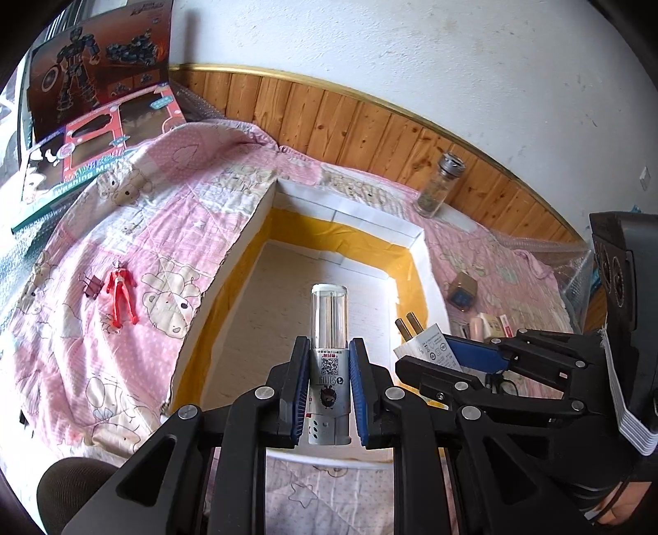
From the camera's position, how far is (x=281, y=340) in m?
0.305

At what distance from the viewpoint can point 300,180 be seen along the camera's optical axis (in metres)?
0.571

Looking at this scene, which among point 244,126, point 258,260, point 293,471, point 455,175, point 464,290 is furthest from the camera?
point 244,126

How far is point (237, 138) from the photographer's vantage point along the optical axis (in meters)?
0.571

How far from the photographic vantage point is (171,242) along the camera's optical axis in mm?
345

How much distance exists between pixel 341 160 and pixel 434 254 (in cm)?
37.1

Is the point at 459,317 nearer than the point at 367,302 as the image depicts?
No

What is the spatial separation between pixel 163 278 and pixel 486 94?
824 mm

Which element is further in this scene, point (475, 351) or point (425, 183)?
point (425, 183)

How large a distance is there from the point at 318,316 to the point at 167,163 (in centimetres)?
51.1

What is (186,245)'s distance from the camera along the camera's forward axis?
0.352 m

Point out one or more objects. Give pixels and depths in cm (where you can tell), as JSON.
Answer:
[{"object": "glass jar", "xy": [438, 185]}, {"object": "white box", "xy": [420, 247], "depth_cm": 33.8}, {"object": "adapter", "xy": [428, 344], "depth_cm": 14.4}, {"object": "clear cap", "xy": [329, 325]}]

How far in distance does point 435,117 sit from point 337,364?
68.5 cm

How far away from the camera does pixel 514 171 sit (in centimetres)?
56.8

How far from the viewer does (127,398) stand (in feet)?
0.573

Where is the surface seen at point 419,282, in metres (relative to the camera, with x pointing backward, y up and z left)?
(-0.319, -0.005, -0.120)

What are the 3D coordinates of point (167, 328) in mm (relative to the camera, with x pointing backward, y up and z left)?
(-263, -62, 201)

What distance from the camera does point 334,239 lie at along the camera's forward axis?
1.252ft
